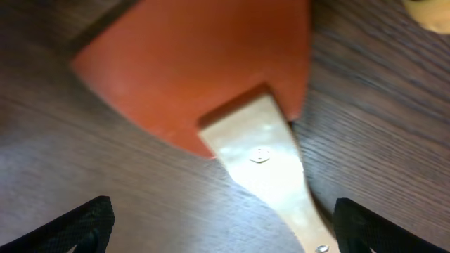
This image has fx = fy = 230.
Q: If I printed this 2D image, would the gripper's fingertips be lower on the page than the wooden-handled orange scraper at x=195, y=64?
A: Yes.
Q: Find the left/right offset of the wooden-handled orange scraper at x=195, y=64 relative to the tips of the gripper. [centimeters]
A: Left by 1.1cm.
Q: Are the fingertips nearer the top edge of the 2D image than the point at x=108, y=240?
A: Yes.
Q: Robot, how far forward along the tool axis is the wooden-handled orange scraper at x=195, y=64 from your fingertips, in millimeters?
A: Approximately 21mm.
